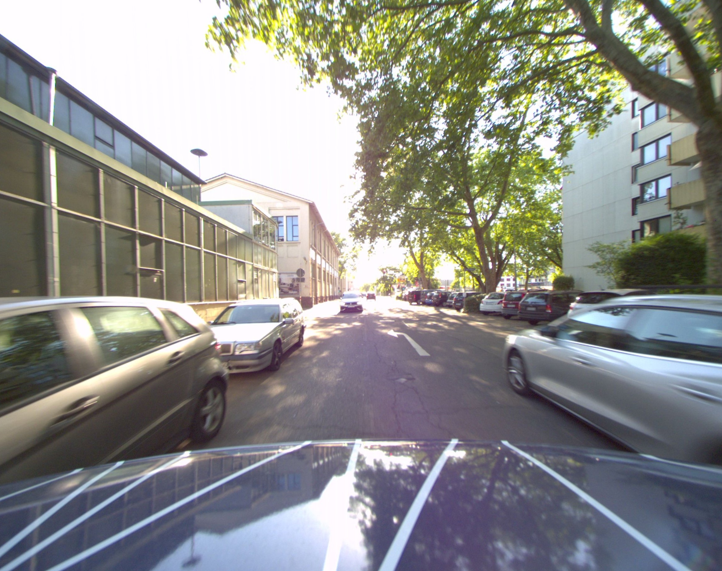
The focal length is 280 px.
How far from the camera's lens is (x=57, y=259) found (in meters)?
5.32

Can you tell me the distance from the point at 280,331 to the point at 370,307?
22707mm

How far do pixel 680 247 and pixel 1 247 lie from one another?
2205 cm

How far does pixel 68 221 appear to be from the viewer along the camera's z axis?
561 cm

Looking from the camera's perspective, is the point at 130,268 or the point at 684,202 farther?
the point at 684,202

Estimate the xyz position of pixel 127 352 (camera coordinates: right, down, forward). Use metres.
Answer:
(-1.80, 0.52, 2.15)

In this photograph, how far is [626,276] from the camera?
48.0 feet

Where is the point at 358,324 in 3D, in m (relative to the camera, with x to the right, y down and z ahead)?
(-0.15, 1.92, 14.02)

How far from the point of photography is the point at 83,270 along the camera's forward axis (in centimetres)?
585

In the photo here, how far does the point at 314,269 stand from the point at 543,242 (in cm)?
3760

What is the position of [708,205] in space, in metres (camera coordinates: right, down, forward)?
(7.79, -1.78, 6.54)

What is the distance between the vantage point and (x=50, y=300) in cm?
520

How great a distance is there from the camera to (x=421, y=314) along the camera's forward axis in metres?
19.1

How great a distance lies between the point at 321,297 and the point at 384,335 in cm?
2958

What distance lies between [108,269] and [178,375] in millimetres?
5726

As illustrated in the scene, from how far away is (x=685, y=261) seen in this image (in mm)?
12728

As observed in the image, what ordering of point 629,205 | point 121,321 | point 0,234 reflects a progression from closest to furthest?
point 121,321
point 0,234
point 629,205

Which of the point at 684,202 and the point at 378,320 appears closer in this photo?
the point at 378,320

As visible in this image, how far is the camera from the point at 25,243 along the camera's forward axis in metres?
4.83

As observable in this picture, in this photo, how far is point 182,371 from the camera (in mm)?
2656

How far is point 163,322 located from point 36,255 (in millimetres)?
4485

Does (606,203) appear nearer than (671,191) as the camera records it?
No

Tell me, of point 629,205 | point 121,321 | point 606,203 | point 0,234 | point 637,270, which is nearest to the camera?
point 121,321
